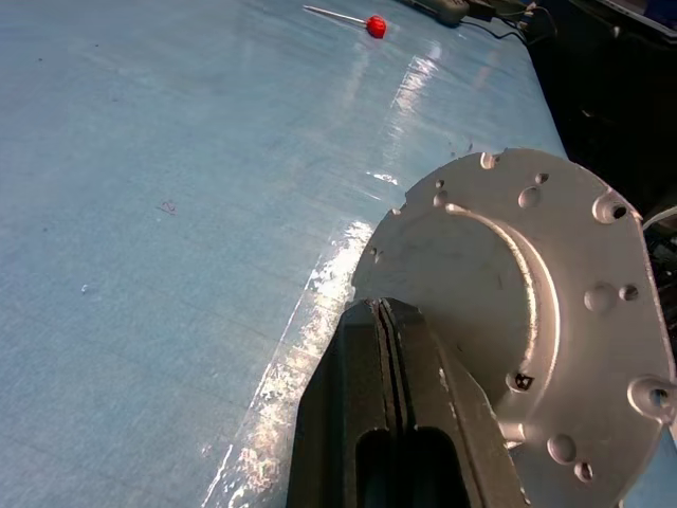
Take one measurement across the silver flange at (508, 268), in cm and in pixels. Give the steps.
Physical size ≈ 8.5 cm
Edges: (427, 175), (656, 439)
Size in pixels = √((656 − 427)² + (439 − 175)²) = 349 px
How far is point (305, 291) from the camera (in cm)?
20.0
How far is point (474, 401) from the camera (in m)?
0.066
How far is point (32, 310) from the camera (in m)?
0.154
